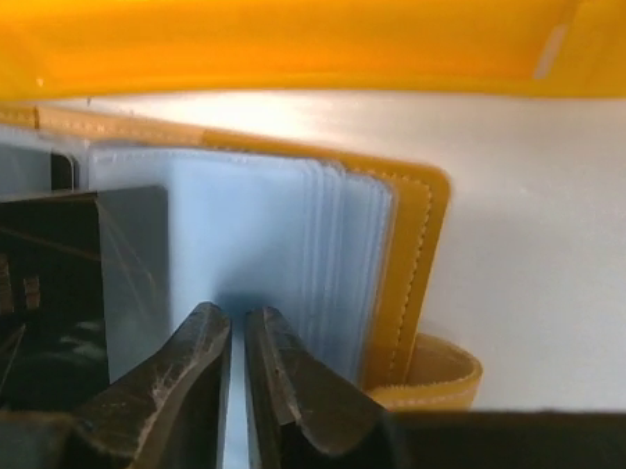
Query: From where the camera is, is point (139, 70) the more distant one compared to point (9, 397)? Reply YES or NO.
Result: NO
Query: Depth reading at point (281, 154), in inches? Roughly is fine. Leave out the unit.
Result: 6
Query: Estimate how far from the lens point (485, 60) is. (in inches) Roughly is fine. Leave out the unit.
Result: 4
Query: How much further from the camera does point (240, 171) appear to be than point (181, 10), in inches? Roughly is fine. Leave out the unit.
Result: 2
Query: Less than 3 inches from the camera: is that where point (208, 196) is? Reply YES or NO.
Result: NO
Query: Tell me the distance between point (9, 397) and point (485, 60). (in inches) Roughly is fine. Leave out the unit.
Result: 5
